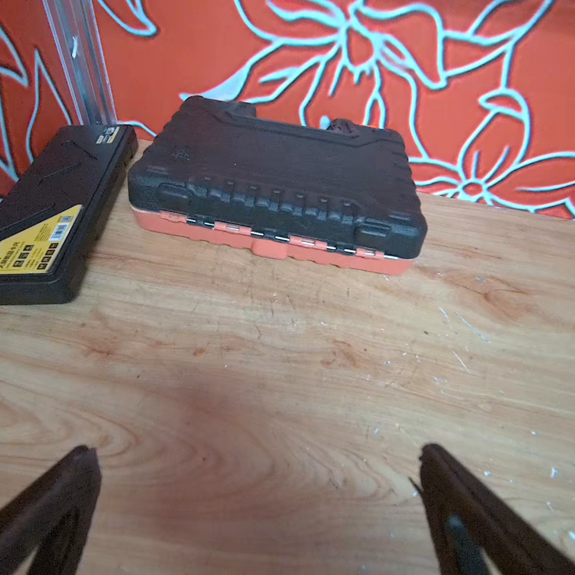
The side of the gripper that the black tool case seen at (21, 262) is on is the left.
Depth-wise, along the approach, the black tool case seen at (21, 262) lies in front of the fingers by 16.4 cm.
